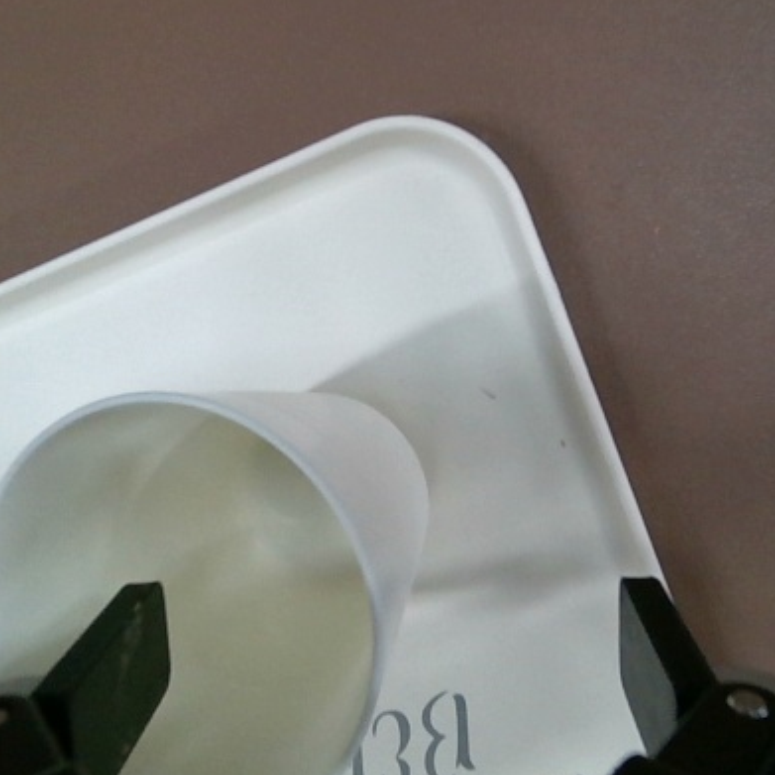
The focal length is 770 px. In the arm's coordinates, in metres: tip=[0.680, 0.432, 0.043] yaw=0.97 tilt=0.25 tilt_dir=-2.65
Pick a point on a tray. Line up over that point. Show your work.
Tray: pixel (369, 268)
Going straight down, the gripper lands at: (392, 591)
Error right in the picture ≈ -0.018 m
Error up in the picture ≈ 0.072 m
Picture right, in the arm's axes = (cos(yaw), sin(yaw)) = (cos(0.97), sin(0.97)) = (0.565, 0.825)
Picture up, in the arm's axes = (-sin(yaw), cos(yaw)) = (-0.825, 0.565)
Move = error right × picture right + error up × picture up = -0.018 × (0.565, 0.825) + 0.072 × (-0.825, 0.565) = (-0.070, 0.026) m
New position = tip + move = (0.680, 0.432) + (-0.070, 0.026) = (0.610, 0.458) m
Distance to move = √((-0.070)² + 0.026²) = 0.075 m
Lined up before moving (within 0.02 m)? 0.075 ≥ 0.02, so no
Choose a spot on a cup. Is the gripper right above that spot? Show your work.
Cup: pixel (272, 506)
Going straight down, the gripper lands at: (392, 591)
Error right in the picture ≈ -0.044 m
Error up in the picture ≈ 0.007 m
Picture right, in the arm's axes = (cos(yaw), sin(yaw)) = (cos(0.97), sin(0.97)) = (0.565, 0.825)
Picture up, in the arm's axes = (-sin(yaw), cos(yaw)) = (-0.825, 0.565)
Move = error right × picture right + error up × picture up = -0.044 × (0.565, 0.825) + 0.007 × (-0.825, 0.565) = (-0.031, -0.032) m
New position = tip + move = (0.680, 0.432) + (-0.031, -0.032) = (0.649, 0.400) m
Distance to move = √((-0.031)² + (-0.032)²) = 0.045 m
Lined up (within 0.02 m)? 0.045 ≥ 0.02, so no
